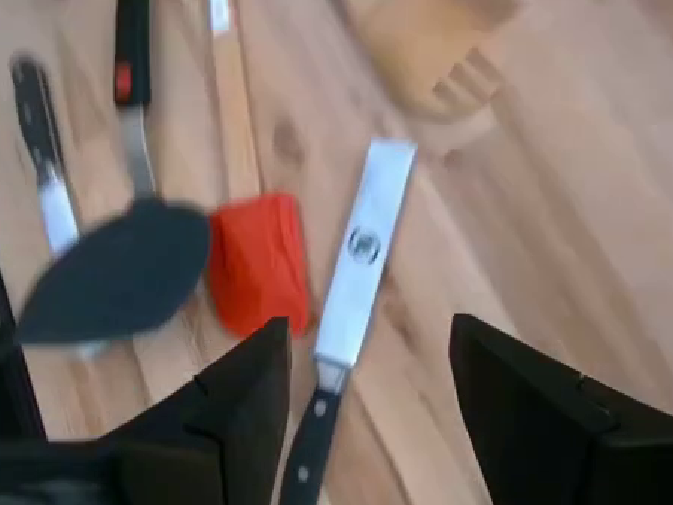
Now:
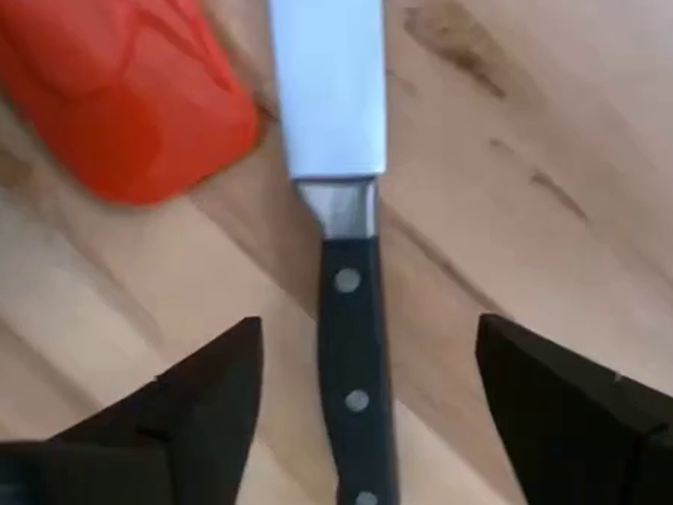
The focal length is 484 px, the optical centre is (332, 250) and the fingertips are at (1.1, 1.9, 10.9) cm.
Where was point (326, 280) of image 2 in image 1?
[310, 406]
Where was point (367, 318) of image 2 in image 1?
[323, 430]
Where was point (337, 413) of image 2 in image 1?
[290, 478]
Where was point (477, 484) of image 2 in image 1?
out of view
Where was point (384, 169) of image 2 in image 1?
[355, 363]
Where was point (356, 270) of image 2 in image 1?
[326, 406]
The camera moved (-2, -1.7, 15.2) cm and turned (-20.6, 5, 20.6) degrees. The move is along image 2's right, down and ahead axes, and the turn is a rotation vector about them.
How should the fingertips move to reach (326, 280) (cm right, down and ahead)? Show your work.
In image 1: (310, 406)
Lens distortion: small
Without the rotation = (310, 406) rotated by (20.6, -5, -20.6) degrees = (294, 236)
Shift in y = 236 - 280 = -44 px
Pixels from centre = 236 - 250 = -14 px
Depth = (focal length · move down - pixels from centre · move ahead) / shift = (484 · (-1.7) - (-14) · 15.2) / (-44) = (-822.8 - (-212.8)) / (-44) = -610 / (-44) = 13.9 cm
Right of the camera = (x - centre x) · depth / focal length = (326 - 332) · 13.9 / 484 = -0.2 cm
Down from the camera = (y - centre y) · depth / focal length = (280 - 250) · 13.9 / 484 = 0.9 cm
From the fingertips = (right, down, depth) - fingertips = (-0.2, 0.9, 13.9) - (1.1, 1.9, 10.9) = (-1.3, -1.0, 3.0) cm
Between the fingers? no
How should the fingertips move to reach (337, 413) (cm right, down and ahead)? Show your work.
In image 1: (290, 478)
Lens distortion: small
Without the rotation = (290, 478) rotated by (20.6, -5, -20.6) degrees = (300, 300)
Shift in y = 300 - 413 = -113 px
Pixels from centre = 300 - 250 = 50 px
Depth = (focal length · move down - pixels from centre · move ahead) / shift = (484 · (-1.7) - 50 · 15.2) / (-113) = (-822.8 - 760) / (-113) = -1582.8 / (-113) = 14.0 cm
Right of the camera = (x - centre x) · depth / focal length = (337 - 332) · 14.0 / 484 = 0.1 cm
Down from the camera = (y - centre y) · depth / focal length = (413 - 250) · 14.0 / 484 = 4.7 cm
From the fingertips = (right, down, depth) - fingertips = (0.1, 4.7, 14.0) - (1.1, 1.9, 10.9) = (-1.0, 2.8, 3.1) cm
Between the fingers? no
